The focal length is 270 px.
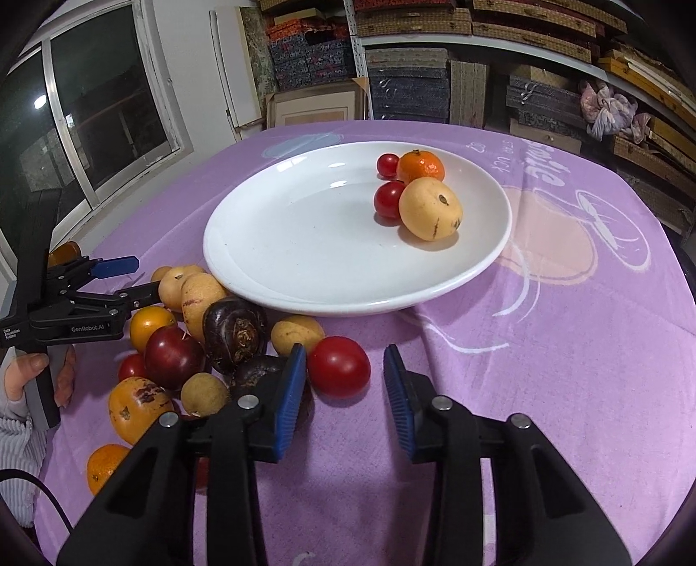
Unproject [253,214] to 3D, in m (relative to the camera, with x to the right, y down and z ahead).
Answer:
(-0.091, -0.072, 0.252)

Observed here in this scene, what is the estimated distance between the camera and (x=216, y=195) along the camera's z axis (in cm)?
35.8

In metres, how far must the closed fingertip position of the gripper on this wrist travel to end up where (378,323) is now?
0.041

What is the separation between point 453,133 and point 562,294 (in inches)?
16.29

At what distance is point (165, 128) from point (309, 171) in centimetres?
134.9

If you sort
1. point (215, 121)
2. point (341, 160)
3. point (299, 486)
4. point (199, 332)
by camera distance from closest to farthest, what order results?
point (299, 486), point (199, 332), point (341, 160), point (215, 121)

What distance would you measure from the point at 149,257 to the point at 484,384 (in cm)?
36.4

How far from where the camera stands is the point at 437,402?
0.078 metres

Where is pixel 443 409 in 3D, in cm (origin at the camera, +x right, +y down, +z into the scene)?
(3.1, 3.9, 7.4)

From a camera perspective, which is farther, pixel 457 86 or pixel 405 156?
pixel 457 86

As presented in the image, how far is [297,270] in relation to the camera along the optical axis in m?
0.193

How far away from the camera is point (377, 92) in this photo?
1074mm

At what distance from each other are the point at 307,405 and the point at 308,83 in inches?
66.23

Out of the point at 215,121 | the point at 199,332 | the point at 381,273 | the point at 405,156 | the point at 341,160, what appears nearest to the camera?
the point at 199,332

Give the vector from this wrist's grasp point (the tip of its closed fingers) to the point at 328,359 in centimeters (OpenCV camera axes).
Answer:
(-0.8, -0.4, -1.2)

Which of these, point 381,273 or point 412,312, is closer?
point 412,312

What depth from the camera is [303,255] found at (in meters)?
0.205

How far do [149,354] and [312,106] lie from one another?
1.449m

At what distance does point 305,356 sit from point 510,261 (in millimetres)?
169

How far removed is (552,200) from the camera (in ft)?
0.769

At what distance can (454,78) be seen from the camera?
2.782ft

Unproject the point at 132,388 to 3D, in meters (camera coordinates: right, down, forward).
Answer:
(-0.118, 0.057, 0.106)

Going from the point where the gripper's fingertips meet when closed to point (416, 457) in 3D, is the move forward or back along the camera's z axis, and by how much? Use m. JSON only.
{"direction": "back", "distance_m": 0.065}

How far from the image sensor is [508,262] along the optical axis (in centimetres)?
17.9

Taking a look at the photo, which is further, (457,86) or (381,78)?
(381,78)

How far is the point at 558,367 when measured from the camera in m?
0.117

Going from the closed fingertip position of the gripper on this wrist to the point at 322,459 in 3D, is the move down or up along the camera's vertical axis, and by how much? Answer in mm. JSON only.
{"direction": "down", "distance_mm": 48}
